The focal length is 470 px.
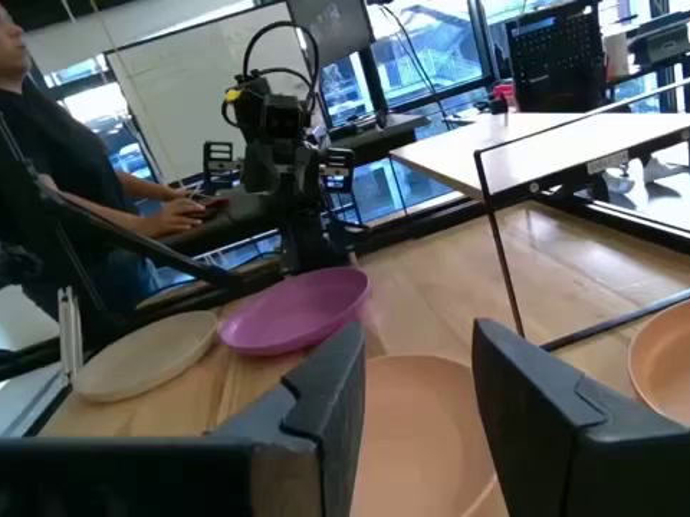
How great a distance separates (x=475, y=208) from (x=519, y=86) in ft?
5.092

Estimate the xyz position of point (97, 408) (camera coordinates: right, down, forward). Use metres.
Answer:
(-0.290, 0.176, 0.560)

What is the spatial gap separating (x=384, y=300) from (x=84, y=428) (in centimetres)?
36.7

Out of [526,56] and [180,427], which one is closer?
[180,427]

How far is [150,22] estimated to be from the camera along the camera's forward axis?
7.891 feet

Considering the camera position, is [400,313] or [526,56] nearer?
[400,313]

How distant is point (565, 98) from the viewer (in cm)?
205.0

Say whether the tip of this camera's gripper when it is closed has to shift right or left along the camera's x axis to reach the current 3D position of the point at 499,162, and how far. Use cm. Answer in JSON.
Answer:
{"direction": "right", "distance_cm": 12.5}

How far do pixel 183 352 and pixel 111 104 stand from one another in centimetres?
238.7

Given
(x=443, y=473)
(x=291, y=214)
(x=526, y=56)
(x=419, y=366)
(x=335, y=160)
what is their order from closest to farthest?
1. (x=443, y=473)
2. (x=419, y=366)
3. (x=335, y=160)
4. (x=291, y=214)
5. (x=526, y=56)

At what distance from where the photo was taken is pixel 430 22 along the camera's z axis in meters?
3.010

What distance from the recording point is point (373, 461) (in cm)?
33.8

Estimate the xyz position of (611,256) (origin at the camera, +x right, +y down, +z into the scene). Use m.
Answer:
(0.297, -0.002, 0.499)

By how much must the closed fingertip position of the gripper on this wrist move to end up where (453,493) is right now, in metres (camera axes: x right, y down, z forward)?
(0.051, 0.130, 0.182)

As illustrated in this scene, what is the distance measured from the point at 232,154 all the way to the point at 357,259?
0.881 feet

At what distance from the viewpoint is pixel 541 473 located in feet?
0.222

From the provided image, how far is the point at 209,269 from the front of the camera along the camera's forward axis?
2.527 feet

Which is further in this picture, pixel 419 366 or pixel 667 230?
pixel 667 230

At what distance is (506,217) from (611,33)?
6.834 ft

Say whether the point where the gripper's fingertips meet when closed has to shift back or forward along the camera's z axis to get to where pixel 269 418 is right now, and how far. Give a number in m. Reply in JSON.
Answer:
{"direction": "back", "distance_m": 0.046}

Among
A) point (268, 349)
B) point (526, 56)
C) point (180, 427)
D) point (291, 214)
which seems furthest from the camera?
point (526, 56)

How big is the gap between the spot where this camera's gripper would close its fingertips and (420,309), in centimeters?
43.1

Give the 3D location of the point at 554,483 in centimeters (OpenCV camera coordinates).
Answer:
(3.0, 3.2, 6.4)

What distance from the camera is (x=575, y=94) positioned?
2.044 m

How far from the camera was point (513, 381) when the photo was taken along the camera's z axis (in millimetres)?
77

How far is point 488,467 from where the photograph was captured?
298 millimetres

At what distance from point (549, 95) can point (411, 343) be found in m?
1.978
